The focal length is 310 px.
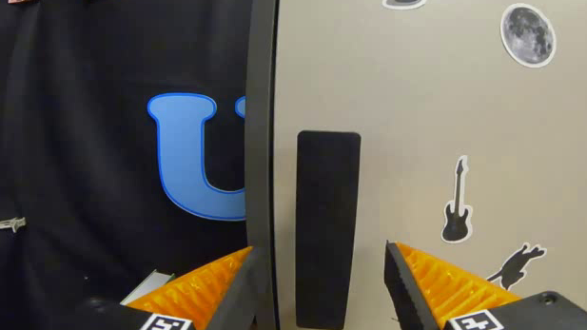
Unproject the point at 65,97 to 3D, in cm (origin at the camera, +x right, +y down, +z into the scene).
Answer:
(-55.6, -15.2, 58.7)

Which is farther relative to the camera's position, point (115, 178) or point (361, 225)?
point (115, 178)

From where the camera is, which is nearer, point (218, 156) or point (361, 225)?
point (361, 225)

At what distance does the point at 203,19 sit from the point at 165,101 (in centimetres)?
20.4

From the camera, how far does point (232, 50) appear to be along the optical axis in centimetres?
55.6

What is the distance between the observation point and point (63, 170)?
62.0 cm

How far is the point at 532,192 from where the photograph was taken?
5.83 inches

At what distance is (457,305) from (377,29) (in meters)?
0.152

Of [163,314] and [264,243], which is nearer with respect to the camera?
[163,314]

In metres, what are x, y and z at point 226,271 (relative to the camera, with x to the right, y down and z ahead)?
(-0.030, 0.055, 0.131)

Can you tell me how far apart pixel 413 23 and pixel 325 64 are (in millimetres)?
55

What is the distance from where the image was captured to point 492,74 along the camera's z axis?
139 millimetres

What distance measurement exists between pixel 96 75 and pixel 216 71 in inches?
11.87

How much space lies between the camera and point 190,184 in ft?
1.992

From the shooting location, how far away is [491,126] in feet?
0.478

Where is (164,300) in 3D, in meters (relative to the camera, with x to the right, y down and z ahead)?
(-0.048, 0.060, 0.099)

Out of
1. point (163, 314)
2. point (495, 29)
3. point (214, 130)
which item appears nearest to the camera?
point (163, 314)

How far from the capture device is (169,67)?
568mm

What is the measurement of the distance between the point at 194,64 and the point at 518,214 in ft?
1.939

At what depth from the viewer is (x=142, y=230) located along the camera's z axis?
2.074 feet

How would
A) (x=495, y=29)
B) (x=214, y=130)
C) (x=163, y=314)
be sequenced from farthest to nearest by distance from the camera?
(x=214, y=130) → (x=495, y=29) → (x=163, y=314)

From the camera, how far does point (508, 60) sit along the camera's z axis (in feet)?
0.444

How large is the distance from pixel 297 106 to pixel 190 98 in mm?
475
